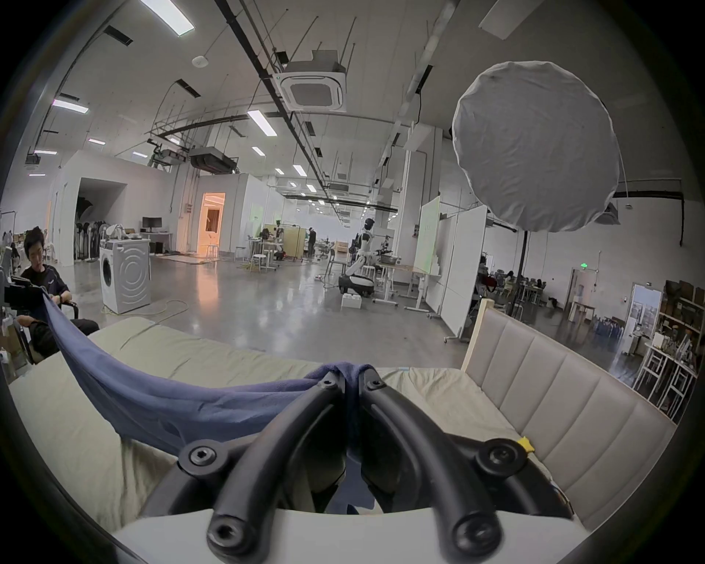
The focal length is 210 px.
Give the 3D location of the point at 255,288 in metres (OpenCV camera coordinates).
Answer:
(-1.844, 0.122, 3.663)

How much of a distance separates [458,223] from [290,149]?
632.6 centimetres

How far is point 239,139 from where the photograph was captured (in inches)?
214.85

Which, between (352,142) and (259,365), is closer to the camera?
(259,365)

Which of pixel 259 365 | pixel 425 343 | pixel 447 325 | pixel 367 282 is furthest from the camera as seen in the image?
pixel 367 282

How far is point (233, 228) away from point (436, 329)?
6.707m

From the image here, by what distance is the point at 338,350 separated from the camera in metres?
1.964

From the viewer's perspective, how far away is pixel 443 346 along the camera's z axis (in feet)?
7.700

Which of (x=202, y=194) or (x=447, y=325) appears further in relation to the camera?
(x=202, y=194)

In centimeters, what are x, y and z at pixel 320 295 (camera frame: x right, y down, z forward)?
(-61.7, 24.2, 393.9)

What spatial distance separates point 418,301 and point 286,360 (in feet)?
10.668

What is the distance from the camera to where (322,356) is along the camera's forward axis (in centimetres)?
182.0

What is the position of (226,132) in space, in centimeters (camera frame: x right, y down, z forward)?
(-422.1, -500.9, 489.6)

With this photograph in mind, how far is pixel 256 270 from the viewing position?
5281mm

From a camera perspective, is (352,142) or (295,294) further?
(352,142)

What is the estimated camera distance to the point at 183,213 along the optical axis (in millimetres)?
5464

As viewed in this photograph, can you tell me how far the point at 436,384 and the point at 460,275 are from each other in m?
2.302

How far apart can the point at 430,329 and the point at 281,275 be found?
3863 mm

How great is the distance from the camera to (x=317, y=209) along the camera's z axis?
7079 millimetres

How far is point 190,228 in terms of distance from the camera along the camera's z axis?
5900 millimetres

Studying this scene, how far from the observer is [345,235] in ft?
23.836

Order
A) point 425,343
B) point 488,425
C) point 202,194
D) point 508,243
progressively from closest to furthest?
point 488,425, point 425,343, point 202,194, point 508,243

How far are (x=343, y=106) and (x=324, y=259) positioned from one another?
16.707ft
